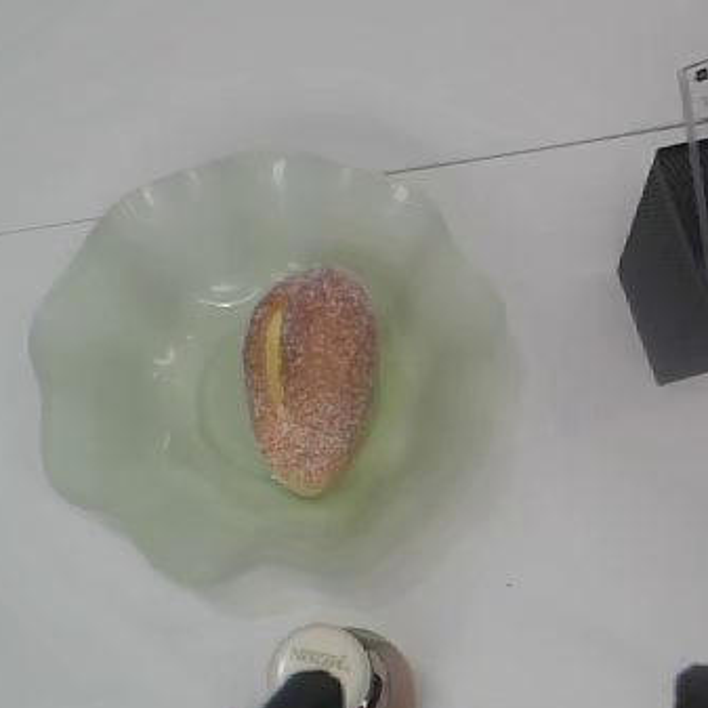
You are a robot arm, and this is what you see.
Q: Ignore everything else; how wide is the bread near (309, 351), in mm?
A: That'd be about 57 mm.
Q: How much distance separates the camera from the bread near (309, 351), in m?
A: I'd say 0.471 m.
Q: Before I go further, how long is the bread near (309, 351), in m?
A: Maybe 0.107 m.
